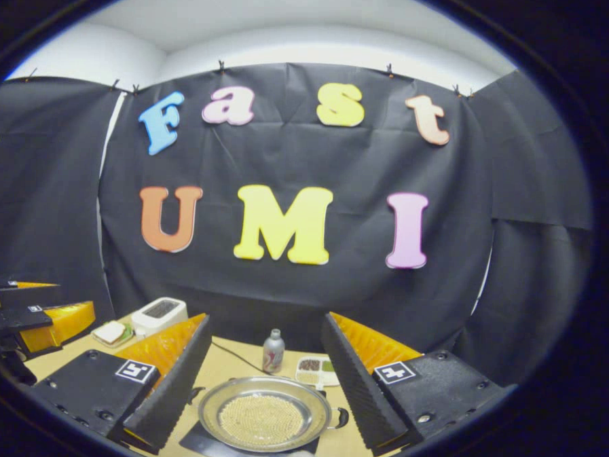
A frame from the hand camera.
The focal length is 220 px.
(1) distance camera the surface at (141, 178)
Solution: 31.4 in from the camera.
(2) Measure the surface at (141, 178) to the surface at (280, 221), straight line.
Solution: I get 28.0 in.
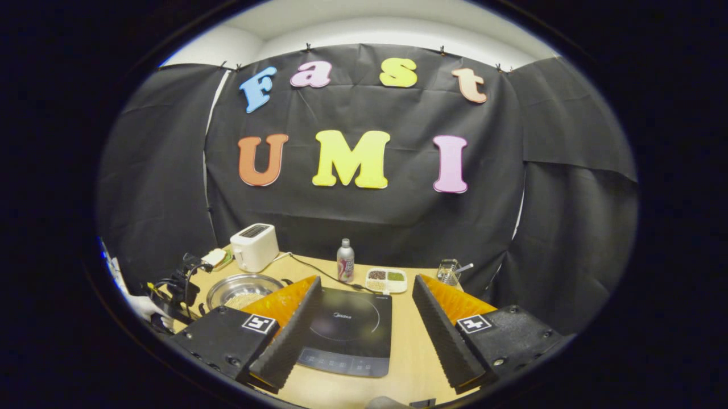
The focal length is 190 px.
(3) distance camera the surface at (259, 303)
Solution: 3.5 in from the camera.
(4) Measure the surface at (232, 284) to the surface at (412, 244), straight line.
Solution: I get 30.7 in.
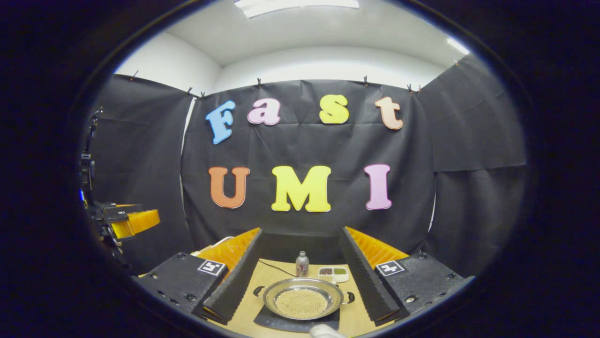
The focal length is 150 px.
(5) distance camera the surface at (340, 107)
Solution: 37.0 in from the camera.
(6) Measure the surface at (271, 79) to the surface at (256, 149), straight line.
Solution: I get 33.2 in.
